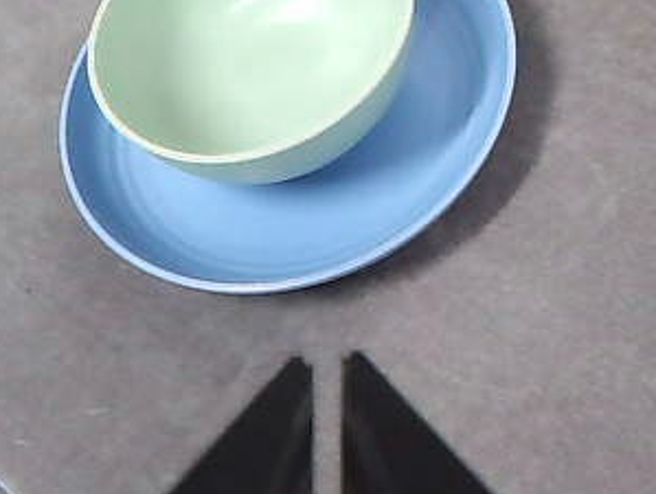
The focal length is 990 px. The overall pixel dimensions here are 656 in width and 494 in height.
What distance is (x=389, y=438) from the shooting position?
3.94 inches

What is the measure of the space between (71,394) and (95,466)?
0.032 metres

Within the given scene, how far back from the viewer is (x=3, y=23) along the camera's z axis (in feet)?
1.639

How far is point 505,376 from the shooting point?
0.355 meters

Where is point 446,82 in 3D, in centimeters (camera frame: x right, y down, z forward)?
(4.9, -6.8, 40.7)

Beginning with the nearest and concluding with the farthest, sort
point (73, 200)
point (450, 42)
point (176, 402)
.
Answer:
point (176, 402) → point (450, 42) → point (73, 200)

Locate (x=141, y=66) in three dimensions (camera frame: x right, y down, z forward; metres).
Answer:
(-0.080, -0.077, 0.416)

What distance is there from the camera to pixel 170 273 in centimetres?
38.0

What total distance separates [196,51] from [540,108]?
153 mm

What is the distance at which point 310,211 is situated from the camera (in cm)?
39.9

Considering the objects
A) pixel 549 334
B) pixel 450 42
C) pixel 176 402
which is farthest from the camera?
pixel 450 42

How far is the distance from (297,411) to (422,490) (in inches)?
0.81

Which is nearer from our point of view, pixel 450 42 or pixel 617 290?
pixel 617 290

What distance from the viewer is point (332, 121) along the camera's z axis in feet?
1.136

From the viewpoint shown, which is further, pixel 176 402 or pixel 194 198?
pixel 194 198

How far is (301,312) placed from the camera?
387mm

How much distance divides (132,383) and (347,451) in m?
0.297

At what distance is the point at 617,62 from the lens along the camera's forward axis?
400 millimetres

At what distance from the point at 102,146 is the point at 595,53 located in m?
0.214

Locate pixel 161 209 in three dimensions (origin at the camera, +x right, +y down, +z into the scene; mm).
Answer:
(-70, -16, 416)

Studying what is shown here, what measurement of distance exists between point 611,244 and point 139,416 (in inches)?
7.43

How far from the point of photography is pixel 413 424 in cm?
10.4

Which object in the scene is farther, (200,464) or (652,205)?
(652,205)
